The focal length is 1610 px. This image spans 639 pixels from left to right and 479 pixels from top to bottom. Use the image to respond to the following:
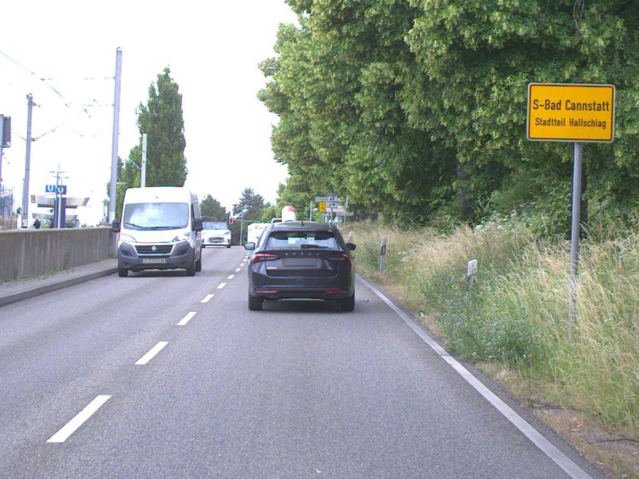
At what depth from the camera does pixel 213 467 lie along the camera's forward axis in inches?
397

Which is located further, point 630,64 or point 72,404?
point 630,64

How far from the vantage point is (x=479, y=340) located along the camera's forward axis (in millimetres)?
18217

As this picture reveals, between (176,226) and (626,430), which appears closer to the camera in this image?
(626,430)

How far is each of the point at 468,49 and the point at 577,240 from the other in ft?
10.2

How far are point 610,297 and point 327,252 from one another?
9.12 meters

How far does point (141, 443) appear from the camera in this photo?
1098 centimetres

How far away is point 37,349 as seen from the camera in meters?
18.9

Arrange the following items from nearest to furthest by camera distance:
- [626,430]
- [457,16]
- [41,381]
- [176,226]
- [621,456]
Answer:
[621,456] < [626,430] < [41,381] < [457,16] < [176,226]

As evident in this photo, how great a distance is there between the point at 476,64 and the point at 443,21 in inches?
37.5

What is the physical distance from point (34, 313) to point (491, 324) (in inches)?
393

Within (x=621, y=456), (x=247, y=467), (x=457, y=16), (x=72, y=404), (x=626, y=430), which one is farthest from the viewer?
(x=457, y=16)

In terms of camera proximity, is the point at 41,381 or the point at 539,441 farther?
the point at 41,381

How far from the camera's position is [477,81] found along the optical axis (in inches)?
908

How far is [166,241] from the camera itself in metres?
43.5

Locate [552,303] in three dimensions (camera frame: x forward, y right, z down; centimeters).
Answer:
(1781, 258, 71)

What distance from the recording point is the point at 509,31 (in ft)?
71.8

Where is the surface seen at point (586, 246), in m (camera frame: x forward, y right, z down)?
(22.00, 3.65, 0.10)

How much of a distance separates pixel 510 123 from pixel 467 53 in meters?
1.14

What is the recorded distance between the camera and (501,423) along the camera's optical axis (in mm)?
12411

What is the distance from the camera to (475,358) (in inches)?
700

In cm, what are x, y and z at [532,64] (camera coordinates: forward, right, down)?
(2250, 298, -243)

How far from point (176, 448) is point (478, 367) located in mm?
6921
